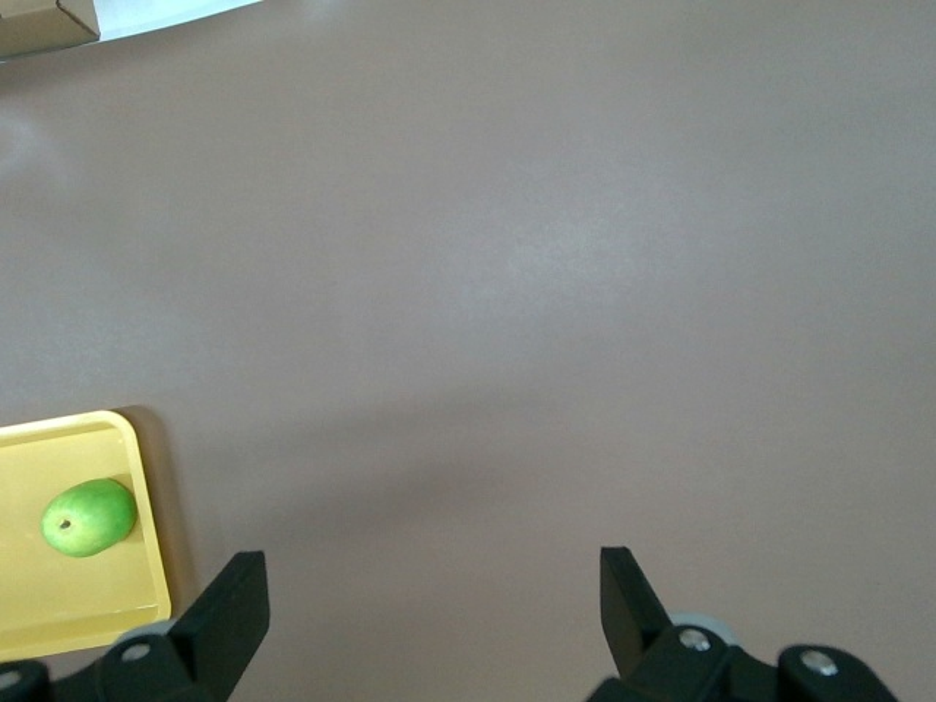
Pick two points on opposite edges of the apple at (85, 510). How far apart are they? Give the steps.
Real size ≈ 7.5 cm
Edges: (73, 487), (105, 549)
Size in the image = √((105 - 73)² + (549 - 487)²) = 70 px
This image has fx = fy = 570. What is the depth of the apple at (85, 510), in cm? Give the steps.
Depth = focal length × real size / size in the image = 570 × 7.5 / 70 = 61.1 cm
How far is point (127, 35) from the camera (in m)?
0.626
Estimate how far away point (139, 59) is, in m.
0.627
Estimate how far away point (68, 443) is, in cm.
65.0
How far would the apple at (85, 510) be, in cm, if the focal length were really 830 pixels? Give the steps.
Depth = focal length × real size / size in the image = 830 × 7.5 / 70 = 88.9 cm
